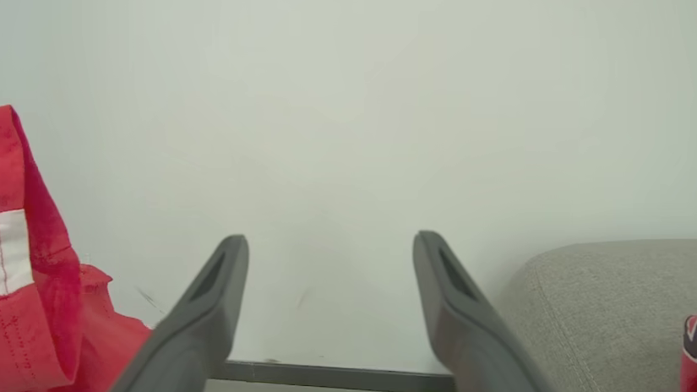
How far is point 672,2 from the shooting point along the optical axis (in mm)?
413

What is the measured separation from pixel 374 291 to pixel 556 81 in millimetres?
334

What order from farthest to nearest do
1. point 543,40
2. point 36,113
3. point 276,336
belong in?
point 276,336, point 36,113, point 543,40

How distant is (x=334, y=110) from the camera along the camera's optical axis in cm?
48.7

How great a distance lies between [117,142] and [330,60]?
0.300 m

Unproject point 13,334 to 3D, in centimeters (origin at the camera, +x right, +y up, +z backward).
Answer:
(-15.6, -6.4, -17.5)

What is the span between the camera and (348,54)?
460 mm

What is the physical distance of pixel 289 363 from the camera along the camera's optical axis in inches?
26.58

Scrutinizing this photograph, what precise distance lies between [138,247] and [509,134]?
0.524 metres

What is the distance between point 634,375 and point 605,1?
0.329 metres

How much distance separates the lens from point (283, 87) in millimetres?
482

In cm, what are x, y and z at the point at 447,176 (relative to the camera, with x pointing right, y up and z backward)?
(11.5, 2.2, -50.8)

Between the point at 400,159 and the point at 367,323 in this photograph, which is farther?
the point at 367,323

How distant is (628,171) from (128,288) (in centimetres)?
69.8

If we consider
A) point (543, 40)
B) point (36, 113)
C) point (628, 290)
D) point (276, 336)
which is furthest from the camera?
point (276, 336)

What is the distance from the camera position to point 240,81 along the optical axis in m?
0.483

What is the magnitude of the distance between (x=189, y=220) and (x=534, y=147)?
1.449ft

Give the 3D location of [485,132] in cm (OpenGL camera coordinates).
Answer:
(14.8, 6.9, -48.2)

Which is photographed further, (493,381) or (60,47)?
(60,47)

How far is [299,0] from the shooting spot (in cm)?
44.2

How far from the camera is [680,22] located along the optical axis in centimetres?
41.9

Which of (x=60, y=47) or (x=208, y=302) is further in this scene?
(x=60, y=47)

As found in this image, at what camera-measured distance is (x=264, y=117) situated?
1.635 ft
